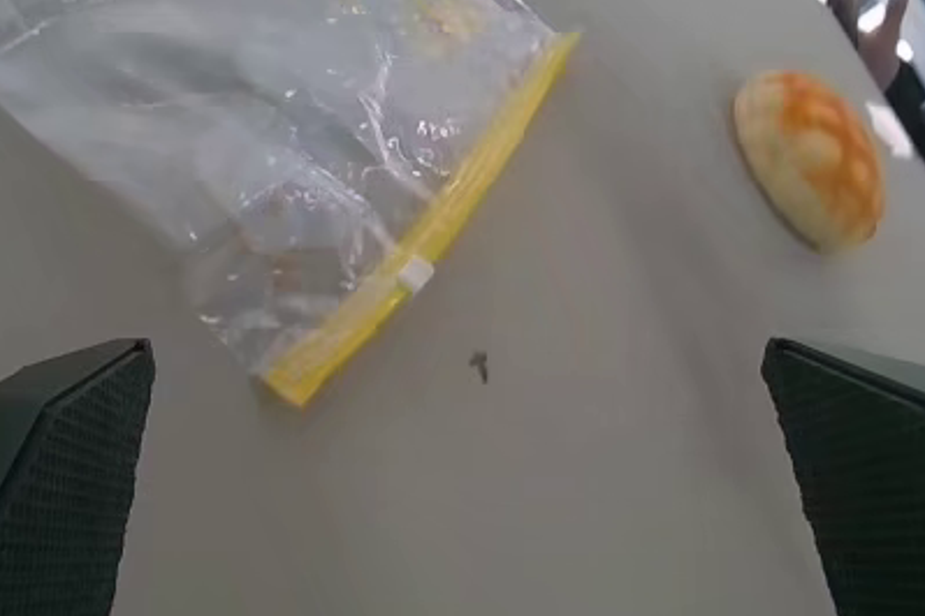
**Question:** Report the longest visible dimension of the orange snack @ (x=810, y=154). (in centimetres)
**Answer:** 9.4 centimetres

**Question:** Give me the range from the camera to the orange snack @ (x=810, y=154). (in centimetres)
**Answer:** 41.7 centimetres

